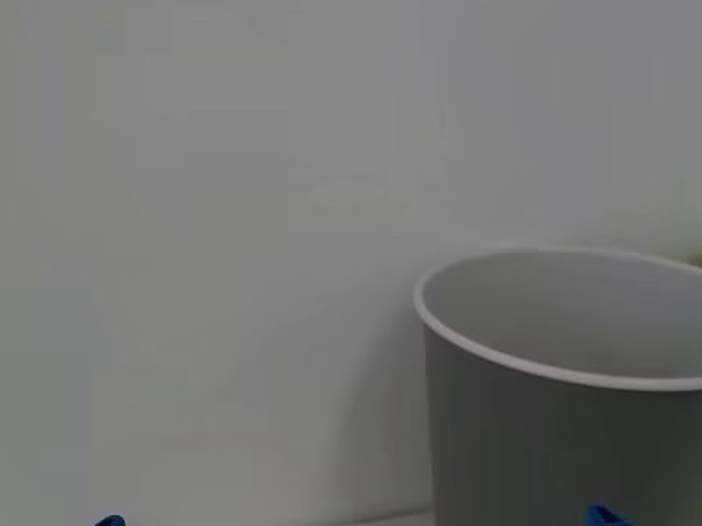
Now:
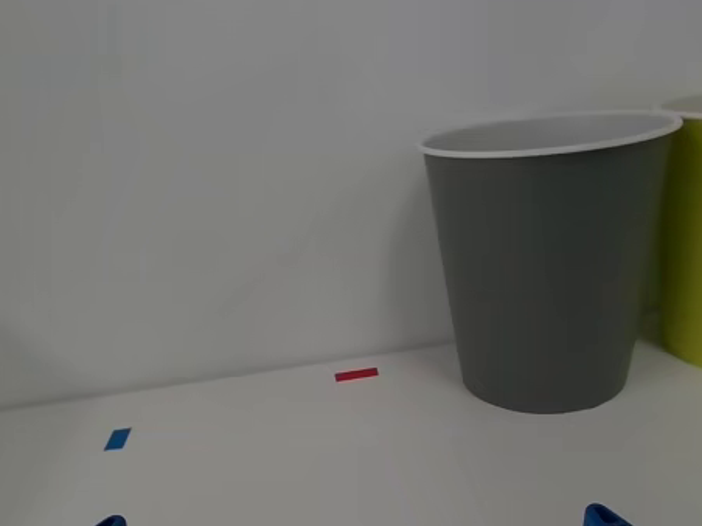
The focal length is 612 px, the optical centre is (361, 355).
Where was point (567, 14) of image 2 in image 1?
[607, 120]
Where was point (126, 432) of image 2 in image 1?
out of view
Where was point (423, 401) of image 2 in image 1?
out of view
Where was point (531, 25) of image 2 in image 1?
[563, 129]
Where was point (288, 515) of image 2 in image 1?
out of view
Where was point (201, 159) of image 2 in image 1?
[80, 272]
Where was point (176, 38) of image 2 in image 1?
[46, 93]
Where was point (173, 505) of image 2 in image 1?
out of view
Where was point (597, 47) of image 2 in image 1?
[636, 164]
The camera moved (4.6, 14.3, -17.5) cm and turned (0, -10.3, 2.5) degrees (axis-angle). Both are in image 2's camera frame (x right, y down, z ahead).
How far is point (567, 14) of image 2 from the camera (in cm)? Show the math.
Match in image 1: (607, 120)
Lens distortion: small
Without the rotation = (607, 120) rotated by (0, 10.3, -2.5) degrees = (734, 84)
Shift in x = 734 - 567 = 167 px
Pixels from centre = 734 - 361 = 373 px
Depth = (focal length * move right - pixels from centre * move ahead) / shift = (612 * 4.6 - 373 * (-17.5)) / 167 = (2815.2 - (-6527.5)) / 167 = 9342.7 / 167 = 55.9 cm
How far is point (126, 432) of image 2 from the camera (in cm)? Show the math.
Match in image 1: out of view, so can't triangulate
Estimated depth ≈ 60.1 cm
